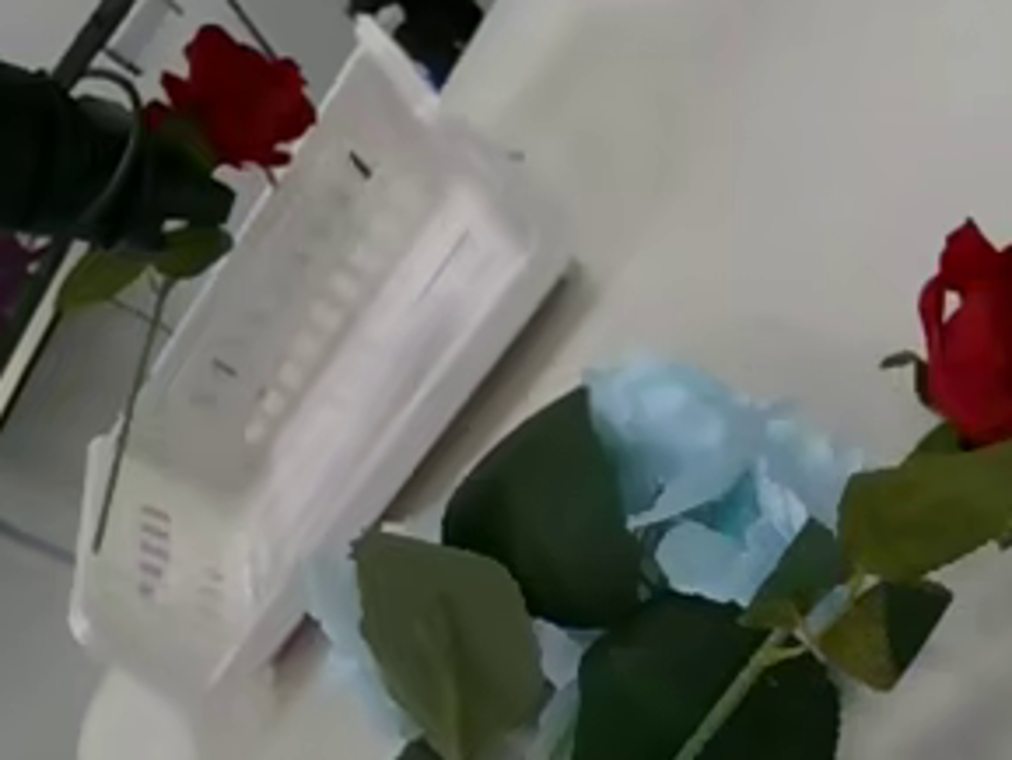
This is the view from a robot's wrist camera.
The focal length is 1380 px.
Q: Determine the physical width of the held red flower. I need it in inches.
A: 2.8 inches
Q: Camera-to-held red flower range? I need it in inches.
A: 29.3 inches
